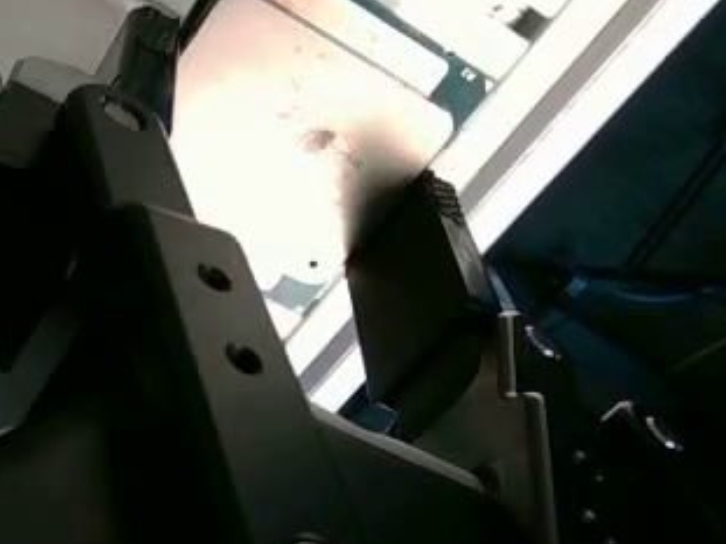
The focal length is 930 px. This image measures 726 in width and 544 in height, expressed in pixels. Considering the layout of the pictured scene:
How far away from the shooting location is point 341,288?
12.93 inches

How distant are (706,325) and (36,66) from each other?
141.7 cm

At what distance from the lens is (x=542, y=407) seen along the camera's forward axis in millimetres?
113

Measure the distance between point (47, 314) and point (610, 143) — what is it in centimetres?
121.0

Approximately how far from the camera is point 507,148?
305mm

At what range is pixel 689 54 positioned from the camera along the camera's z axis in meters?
1.19

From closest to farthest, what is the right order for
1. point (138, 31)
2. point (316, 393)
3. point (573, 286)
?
point (138, 31) → point (316, 393) → point (573, 286)

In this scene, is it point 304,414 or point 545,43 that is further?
point 545,43

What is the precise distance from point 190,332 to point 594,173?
124.1cm

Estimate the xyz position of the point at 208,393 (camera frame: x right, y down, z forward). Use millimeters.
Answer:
(-13, 10, 74)

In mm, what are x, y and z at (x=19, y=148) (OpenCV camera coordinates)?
(-40, -14, 104)

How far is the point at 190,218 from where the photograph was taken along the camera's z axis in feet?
0.33

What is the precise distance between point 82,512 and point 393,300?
0.09 m

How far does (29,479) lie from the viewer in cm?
6.8

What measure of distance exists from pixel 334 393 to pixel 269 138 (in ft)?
0.71

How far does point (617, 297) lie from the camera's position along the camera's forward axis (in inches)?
53.93

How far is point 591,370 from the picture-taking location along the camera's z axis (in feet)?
4.78

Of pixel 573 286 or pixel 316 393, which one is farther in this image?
pixel 573 286

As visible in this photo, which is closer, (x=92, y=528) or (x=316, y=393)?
(x=92, y=528)

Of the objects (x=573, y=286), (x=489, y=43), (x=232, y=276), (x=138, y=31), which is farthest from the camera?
(x=573, y=286)

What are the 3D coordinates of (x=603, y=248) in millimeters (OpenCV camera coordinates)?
(325, -30, 1343)

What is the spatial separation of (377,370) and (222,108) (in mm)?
48

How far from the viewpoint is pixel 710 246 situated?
53.63 inches
